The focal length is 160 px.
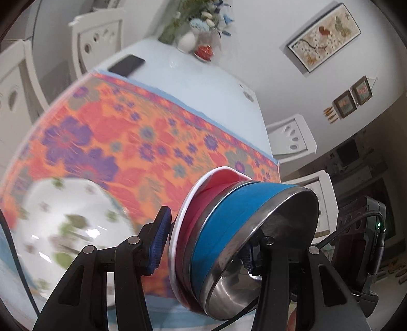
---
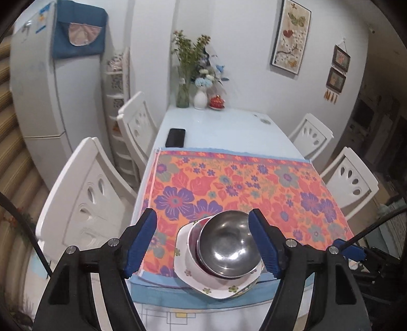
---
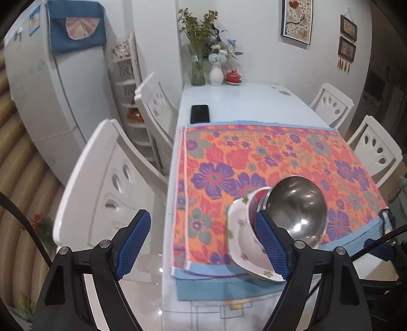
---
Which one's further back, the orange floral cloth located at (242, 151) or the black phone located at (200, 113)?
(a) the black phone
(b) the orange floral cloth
(a)
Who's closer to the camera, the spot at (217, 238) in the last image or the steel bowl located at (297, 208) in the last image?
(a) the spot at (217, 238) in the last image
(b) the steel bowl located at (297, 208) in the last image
(b)
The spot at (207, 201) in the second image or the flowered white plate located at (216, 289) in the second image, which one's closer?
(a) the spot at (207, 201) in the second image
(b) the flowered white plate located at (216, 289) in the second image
(b)
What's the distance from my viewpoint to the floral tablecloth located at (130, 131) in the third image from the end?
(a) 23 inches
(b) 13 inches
(b)
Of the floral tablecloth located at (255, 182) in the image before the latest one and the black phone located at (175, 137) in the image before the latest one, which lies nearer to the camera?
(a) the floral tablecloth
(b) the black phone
(a)
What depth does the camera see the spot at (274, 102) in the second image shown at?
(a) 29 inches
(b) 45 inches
(b)
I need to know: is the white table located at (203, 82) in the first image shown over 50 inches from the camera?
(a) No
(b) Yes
(a)
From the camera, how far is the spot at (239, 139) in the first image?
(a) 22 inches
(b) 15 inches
(a)
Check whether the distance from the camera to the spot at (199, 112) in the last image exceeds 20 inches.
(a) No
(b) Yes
(b)
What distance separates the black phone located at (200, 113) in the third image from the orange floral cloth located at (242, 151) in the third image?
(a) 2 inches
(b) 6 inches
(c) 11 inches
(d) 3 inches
(c)
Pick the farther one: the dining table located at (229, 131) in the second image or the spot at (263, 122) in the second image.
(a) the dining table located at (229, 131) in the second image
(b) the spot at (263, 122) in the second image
(b)
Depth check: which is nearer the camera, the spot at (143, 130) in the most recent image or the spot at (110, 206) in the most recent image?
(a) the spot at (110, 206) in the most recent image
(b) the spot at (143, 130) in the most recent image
(a)
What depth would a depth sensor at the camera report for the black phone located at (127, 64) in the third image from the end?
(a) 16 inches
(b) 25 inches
(a)
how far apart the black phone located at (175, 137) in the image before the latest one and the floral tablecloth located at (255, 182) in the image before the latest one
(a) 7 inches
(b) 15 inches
(b)
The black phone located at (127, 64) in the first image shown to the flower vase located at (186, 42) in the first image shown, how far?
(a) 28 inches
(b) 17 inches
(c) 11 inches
(b)
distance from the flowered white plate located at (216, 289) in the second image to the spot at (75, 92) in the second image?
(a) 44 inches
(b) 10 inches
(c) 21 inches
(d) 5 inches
(a)
